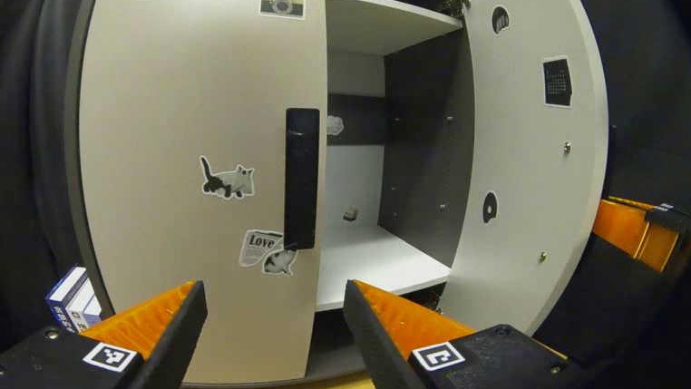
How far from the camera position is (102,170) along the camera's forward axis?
19.2cm

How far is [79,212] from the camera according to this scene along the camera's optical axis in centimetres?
18.8

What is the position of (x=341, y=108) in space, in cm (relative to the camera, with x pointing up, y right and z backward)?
(18.9, -0.4, -54.4)

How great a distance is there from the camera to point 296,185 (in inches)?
9.41

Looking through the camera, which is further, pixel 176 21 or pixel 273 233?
pixel 273 233

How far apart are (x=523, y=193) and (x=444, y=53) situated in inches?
10.40

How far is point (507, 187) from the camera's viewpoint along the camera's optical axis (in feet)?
1.105

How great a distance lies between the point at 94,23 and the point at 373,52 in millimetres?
487

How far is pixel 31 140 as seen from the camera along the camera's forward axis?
32.1 centimetres

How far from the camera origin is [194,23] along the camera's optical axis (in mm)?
190

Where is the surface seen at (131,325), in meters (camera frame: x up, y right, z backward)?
(-0.064, -0.078, -0.081)

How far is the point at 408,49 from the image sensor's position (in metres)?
0.471

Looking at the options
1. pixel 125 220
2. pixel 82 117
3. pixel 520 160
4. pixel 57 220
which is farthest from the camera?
pixel 57 220

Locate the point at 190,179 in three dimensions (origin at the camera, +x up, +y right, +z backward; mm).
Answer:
(12, -137, -232)

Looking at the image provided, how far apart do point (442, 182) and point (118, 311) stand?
50.6 cm

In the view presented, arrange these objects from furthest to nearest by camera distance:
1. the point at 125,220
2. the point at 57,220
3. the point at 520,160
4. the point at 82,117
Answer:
the point at 57,220 → the point at 520,160 → the point at 125,220 → the point at 82,117

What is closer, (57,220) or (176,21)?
(176,21)

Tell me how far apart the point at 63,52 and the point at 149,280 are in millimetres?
566

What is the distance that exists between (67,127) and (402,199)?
553mm

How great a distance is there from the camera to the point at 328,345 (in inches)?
19.14

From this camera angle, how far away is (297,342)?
13.65 inches

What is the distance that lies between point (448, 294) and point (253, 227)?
366 mm
